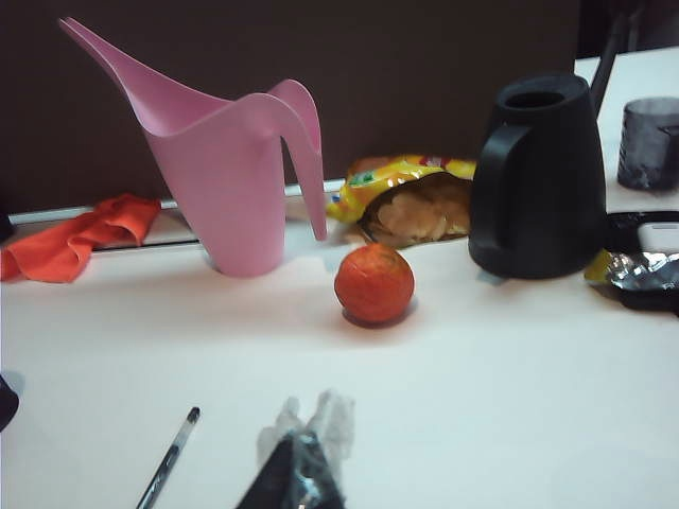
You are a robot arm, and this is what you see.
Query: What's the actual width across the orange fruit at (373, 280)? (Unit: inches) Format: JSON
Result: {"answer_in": 2.8}
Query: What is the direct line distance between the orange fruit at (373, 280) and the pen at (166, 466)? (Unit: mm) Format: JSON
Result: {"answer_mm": 215}
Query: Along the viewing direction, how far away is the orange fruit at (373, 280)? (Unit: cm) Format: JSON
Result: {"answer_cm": 42.4}
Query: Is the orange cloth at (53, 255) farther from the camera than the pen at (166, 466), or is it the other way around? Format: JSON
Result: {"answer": "orange cloth"}
